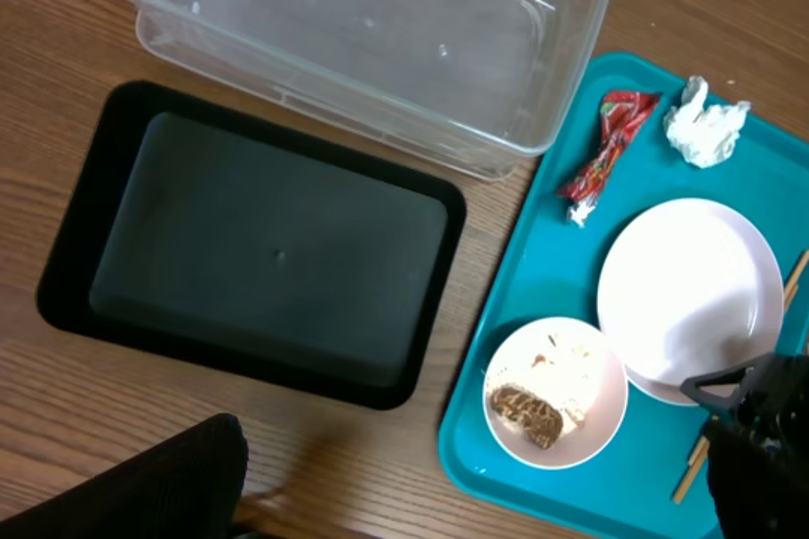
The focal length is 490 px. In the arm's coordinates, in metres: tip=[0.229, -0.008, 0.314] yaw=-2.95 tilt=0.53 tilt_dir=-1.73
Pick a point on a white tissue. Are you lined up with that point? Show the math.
White tissue: at (703, 129)
Spot straight below the gripper: (402, 323)
Offset right in the picture: about 0.259 m
Offset up in the picture: about 0.173 m
Picture right, in the arm's axes = (cos(yaw), sin(yaw)) = (cos(-2.95), sin(-2.95)) = (-0.982, -0.190)
Picture up, in the arm's axes = (-sin(yaw), cos(yaw)) = (0.190, -0.982)
Move = offset right * picture right + offset up * picture up = 0.259 * (-0.982, -0.190) + 0.173 * (0.190, -0.982) = (-0.221, -0.219) m
Target = tip + move = (0.229, -0.008) + (-0.221, -0.219) = (0.008, -0.227) m
Length of the move = sqrt((-0.221)^2 + (-0.219)^2) = 0.311 m
Lined up (within 0.02 m)? 0.311 >= 0.02, so no
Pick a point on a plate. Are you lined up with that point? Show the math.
Plate: at (689, 286)
Spot straight below the gripper: (402, 323)
Offset right in the picture: about 0.265 m
Offset up in the picture: about 0.033 m
Picture right, in the arm's axes = (cos(yaw), sin(yaw)) = (cos(-2.95), sin(-2.95)) = (-0.982, -0.190)
Picture up, in the arm's axes = (-sin(yaw), cos(yaw)) = (0.190, -0.982)
Move = offset right * picture right + offset up * picture up = 0.265 * (-0.982, -0.190) + 0.033 * (0.190, -0.982) = (-0.254, -0.083) m
Target = tip + move = (0.229, -0.008) + (-0.254, -0.083) = (-0.025, -0.091) m
Length of the move = sqrt((-0.254)^2 + (-0.083)^2) = 0.267 m
Lined up (within 0.02 m)? 0.267 >= 0.02, so no
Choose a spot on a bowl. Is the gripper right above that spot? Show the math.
Bowl: at (600, 384)
Spot straight below the gripper: (402, 323)
Offset right in the picture: about 0.165 m
Offset up in the picture: about -0.049 m
Picture right, in the arm's axes = (cos(yaw), sin(yaw)) = (cos(-2.95), sin(-2.95)) = (-0.982, -0.190)
Picture up, in the arm's axes = (-sin(yaw), cos(yaw)) = (0.190, -0.982)
Move = offset right * picture right + offset up * picture up = 0.165 * (-0.982, -0.190) + (-0.049) * (0.190, -0.982) = (-0.171, 0.017) m
Target = tip + move = (0.229, -0.008) + (-0.171, 0.017) = (0.058, 0.009) m
Length of the move = sqrt((-0.171)^2 + 0.017^2) = 0.172 m
Lined up (within 0.02 m)? 0.172 >= 0.02, so no
